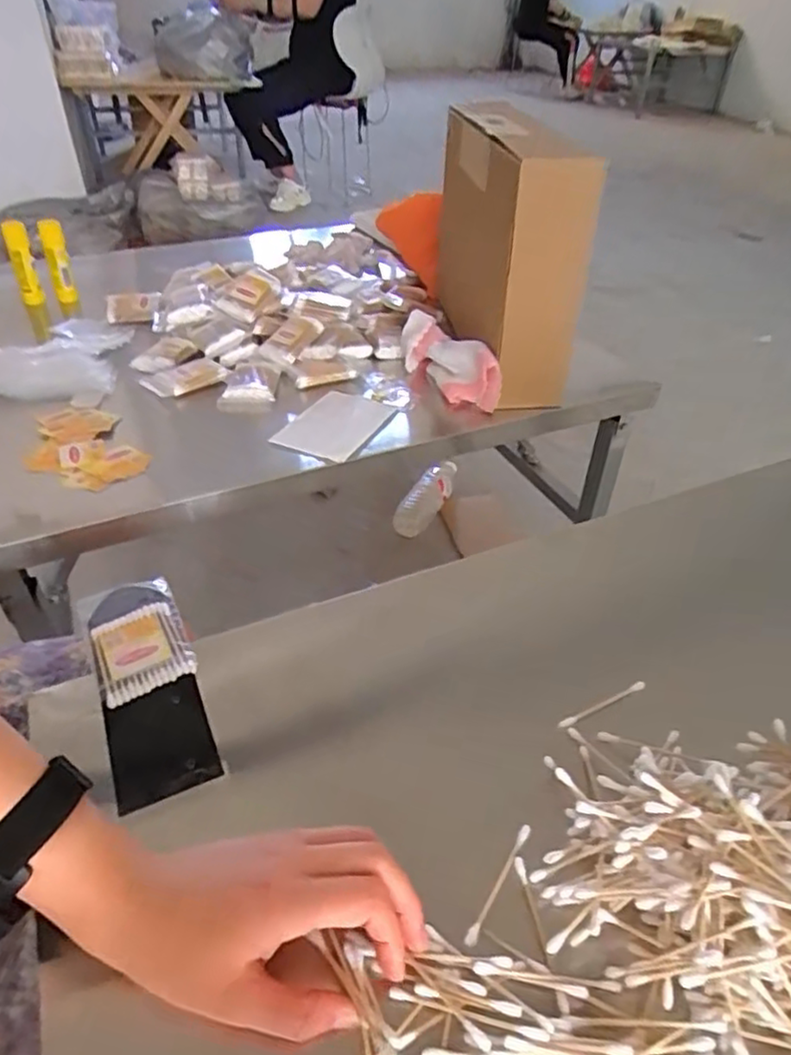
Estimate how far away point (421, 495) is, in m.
1.310
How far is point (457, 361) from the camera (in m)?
0.762
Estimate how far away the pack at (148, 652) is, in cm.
47.5
